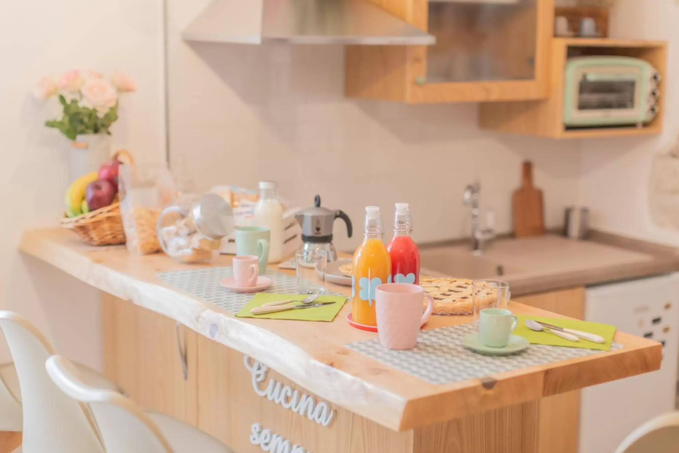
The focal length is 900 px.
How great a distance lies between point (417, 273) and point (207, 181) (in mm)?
1359

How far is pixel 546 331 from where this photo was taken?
1.83 metres

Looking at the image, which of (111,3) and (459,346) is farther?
(111,3)

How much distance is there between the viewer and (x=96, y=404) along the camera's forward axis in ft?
5.09

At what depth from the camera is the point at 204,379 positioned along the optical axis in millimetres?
2534

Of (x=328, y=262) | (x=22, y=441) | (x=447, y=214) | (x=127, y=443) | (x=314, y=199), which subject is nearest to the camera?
(x=127, y=443)

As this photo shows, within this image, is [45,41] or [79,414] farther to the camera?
[45,41]

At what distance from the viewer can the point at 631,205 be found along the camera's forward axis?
12.2ft

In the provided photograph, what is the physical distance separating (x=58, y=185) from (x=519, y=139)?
189 cm

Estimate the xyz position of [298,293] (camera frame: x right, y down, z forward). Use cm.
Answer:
(-10, 16, 212)

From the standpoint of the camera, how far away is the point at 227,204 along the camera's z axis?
2.37 metres

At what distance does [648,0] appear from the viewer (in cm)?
359

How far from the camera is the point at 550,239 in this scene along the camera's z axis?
3.81 m

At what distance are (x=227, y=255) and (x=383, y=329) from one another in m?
0.93

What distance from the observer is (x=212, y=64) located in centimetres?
305

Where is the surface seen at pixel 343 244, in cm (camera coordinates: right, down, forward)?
(1, 7, 337)

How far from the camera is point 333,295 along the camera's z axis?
2115 millimetres

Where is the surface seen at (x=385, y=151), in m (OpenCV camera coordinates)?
(0.17, -0.29, 3.43)

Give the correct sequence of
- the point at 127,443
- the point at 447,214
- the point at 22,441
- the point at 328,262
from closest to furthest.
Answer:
the point at 127,443 → the point at 22,441 → the point at 328,262 → the point at 447,214

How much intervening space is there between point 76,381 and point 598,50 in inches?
109

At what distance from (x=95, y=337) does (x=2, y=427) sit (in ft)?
2.63

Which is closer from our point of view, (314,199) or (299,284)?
(299,284)

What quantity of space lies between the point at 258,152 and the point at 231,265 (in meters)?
0.82
